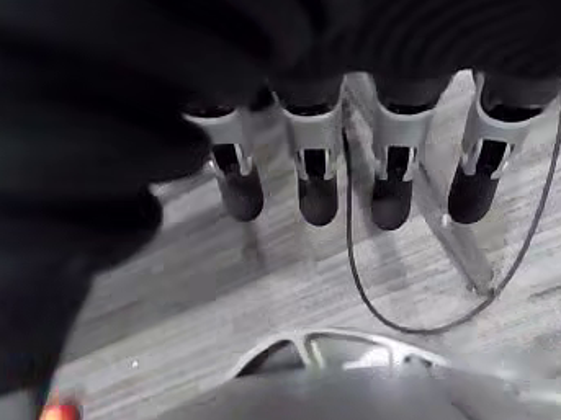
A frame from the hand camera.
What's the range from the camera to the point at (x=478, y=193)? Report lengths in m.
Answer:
0.157 m.
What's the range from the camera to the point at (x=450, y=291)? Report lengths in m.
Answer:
0.595 m.
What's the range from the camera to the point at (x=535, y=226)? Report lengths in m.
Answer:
0.588 m.
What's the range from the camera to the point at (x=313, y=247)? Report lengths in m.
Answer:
0.695 m.
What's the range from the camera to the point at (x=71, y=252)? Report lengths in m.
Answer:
0.070 m.
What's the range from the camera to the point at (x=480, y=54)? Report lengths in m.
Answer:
0.087 m.
